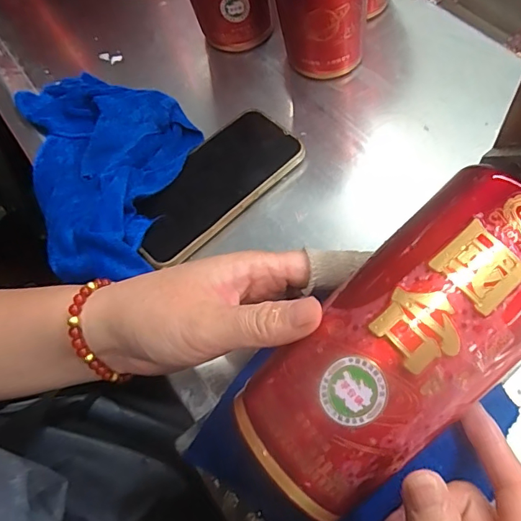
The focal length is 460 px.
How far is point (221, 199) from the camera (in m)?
0.376
